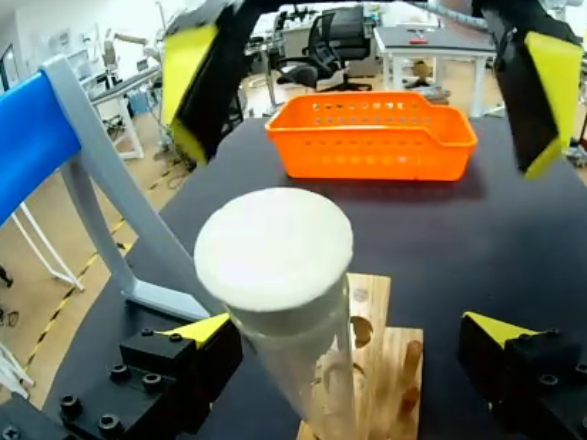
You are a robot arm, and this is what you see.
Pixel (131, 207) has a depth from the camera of 8 inches.
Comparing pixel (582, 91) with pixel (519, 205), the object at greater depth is pixel (582, 91).
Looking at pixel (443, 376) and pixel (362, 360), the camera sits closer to pixel (362, 360).
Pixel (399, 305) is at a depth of 10 inches.
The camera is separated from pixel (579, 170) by 55 inches.
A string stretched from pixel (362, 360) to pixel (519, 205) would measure 13 inches.
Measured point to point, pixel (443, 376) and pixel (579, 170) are 89 inches apart.
